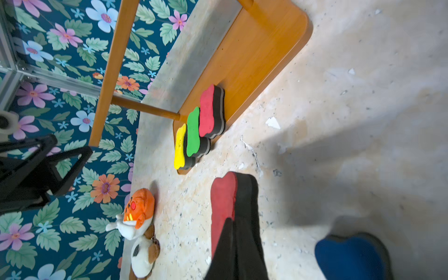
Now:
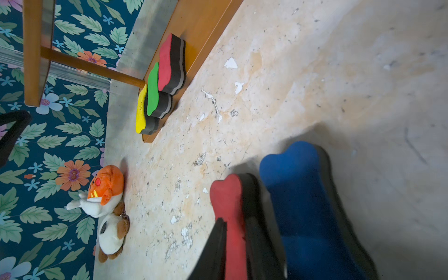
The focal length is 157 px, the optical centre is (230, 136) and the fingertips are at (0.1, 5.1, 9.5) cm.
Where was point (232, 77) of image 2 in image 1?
[275, 137]
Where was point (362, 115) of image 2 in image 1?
[425, 219]
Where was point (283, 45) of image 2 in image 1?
[331, 122]
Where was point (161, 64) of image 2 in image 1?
[202, 110]
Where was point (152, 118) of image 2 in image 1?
[191, 157]
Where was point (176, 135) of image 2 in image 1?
[212, 176]
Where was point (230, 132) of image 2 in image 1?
[273, 190]
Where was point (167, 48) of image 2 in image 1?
[209, 98]
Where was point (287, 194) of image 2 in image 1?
out of view
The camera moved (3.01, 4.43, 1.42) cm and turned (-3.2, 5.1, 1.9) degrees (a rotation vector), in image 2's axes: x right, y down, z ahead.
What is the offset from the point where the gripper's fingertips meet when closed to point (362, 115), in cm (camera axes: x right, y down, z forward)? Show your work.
Match in image 1: (425, 219)
Lens distortion: small
Without the rotation = (425, 219) rotated by (3.2, -5.1, -1.9) degrees = (391, 195)
Shift in y = 195 − 115 = 80 px
Pixels from centre = 195 − 136 = 59 px
Depth = (focal length × move down − pixels from centre × move ahead) ÷ shift = (157 × 4.43 − 59 × 1.42) ÷ 80 = (695.51 − 83.78) ÷ 80 = 611.73 ÷ 80 = 7.6 cm
Right of the camera = (x − centre x) × depth ÷ focal length = (362 − 230) × 7.6 ÷ 157 = 6.4 cm
Down from the camera = (y − centre y) × depth ÷ focal length = (115 − 136) × 7.6 ÷ 157 = -1.0 cm
Offset = (right, down, depth) − fingertips = (6.4, -1.0, 7.6) − (0.1, 5.1, 9.5) = (6.3, -6.1, -1.9) cm
Would the fingertips close on that exact spot? no
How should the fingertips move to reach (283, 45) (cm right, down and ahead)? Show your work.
Match in image 1: (331, 122)
Lens distortion: small
Without the rotation = (331, 122) rotated by (3.2, -5.1, -1.9) degrees = (312, 111)
Shift in y = 111 − 45 = 66 px
Pixels from centre = 111 − 136 = -25 px
Depth = (focal length × move down − pixels from centre × move ahead) ÷ shift = (157 × 4.43 − (-25) × 1.42) ÷ 66 = (695.51 − (-35.5)) ÷ 66 = 731.01 ÷ 66 = 11.1 cm
Right of the camera ≈ 3.7 cm
Down from the camera ≈ -6.0 cm
Offset = (right, down, depth) − fingertips = (3.7, -6.0, 11.1) − (0.1, 5.1, 9.5) = (3.6, -11.1, 1.6) cm
Would the fingertips close on that exact spot? no
